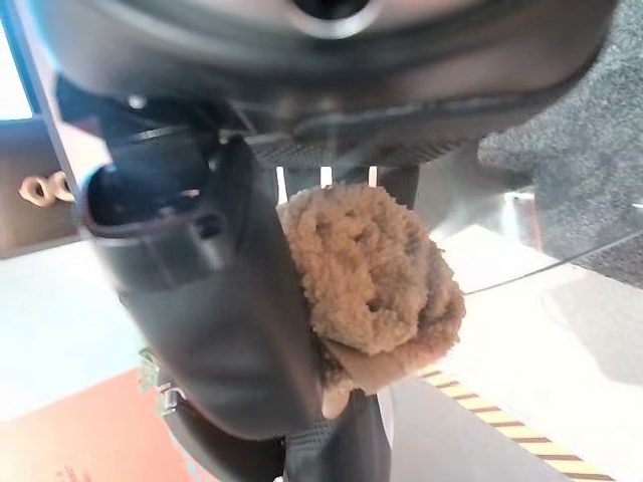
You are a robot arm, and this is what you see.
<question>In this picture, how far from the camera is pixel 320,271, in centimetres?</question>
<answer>It's about 8.8 centimetres away.</answer>
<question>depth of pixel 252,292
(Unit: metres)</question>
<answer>Its depth is about 0.066 metres.</answer>
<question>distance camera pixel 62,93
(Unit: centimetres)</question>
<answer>Around 5.3 centimetres.</answer>
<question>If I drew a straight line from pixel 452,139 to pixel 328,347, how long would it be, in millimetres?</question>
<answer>Estimated: 64 millimetres.</answer>
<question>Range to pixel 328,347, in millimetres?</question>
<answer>I'd estimate 90 millimetres.</answer>
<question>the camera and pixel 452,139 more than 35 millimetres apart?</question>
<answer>Yes.</answer>
